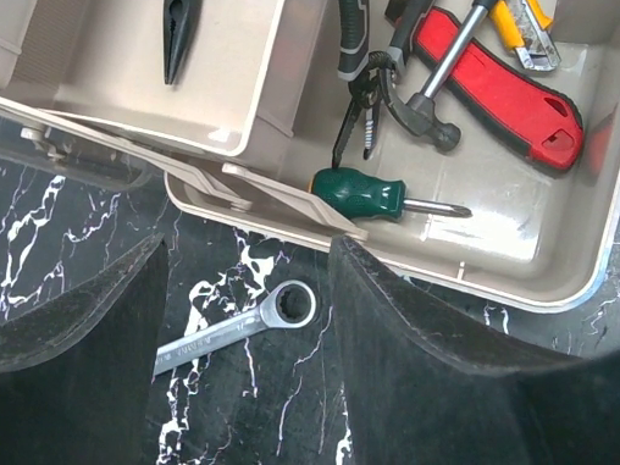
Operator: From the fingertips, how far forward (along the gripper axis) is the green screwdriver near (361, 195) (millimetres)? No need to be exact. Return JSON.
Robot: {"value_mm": 120}
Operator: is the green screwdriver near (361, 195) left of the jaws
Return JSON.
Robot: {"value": false}
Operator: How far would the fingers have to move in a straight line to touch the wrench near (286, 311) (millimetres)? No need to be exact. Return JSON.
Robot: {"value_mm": 230}
